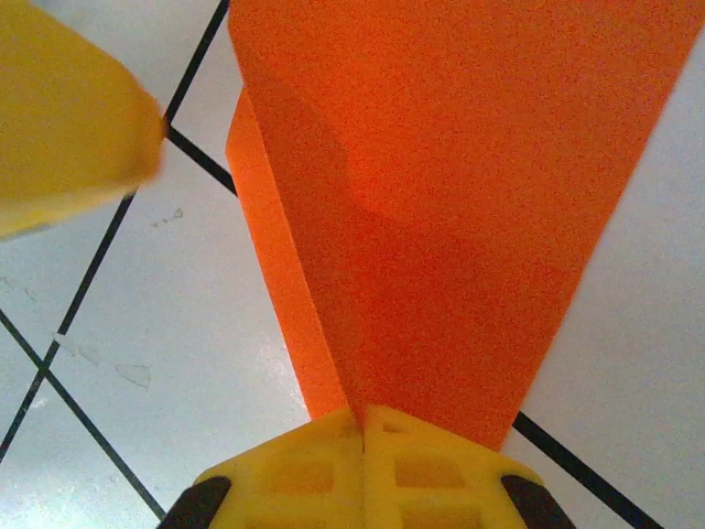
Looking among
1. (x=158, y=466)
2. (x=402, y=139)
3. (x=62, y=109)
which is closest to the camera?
(x=62, y=109)

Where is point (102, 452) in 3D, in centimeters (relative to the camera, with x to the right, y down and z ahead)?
(-8.5, 6.3, 14.7)

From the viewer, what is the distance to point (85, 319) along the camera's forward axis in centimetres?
14.8

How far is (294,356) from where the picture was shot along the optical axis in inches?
4.62

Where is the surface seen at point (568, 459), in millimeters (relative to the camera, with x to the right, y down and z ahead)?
(47, 41, 93)

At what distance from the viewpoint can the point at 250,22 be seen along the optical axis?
11.7cm

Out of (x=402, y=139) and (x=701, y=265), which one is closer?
(x=701, y=265)

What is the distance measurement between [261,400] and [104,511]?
0.264 feet

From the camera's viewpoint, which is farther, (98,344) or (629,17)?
(98,344)

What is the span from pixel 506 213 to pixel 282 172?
0.057 meters

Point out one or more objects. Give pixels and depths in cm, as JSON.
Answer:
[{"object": "paper", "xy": [463, 198], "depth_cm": 9.8}]

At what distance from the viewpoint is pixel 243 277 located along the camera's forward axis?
0.123 meters

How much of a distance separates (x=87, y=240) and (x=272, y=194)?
0.247 feet

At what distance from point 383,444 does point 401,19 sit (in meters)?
0.093

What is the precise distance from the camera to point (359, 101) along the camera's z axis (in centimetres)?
10.7

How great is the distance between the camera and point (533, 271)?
0.307 ft

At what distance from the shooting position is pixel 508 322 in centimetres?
9.6

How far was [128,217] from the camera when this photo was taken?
139 millimetres
